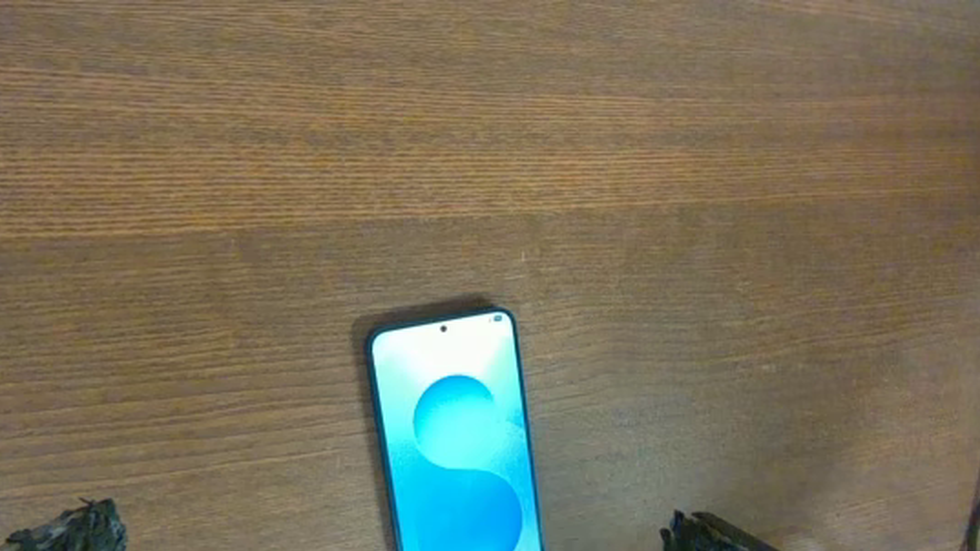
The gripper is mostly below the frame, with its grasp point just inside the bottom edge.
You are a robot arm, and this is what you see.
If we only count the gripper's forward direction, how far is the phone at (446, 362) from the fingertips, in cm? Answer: approx. 17.7 cm
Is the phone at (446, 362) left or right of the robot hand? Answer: right
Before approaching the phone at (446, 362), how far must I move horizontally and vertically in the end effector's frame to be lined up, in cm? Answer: right: 2.0 cm, down: 6.7 cm
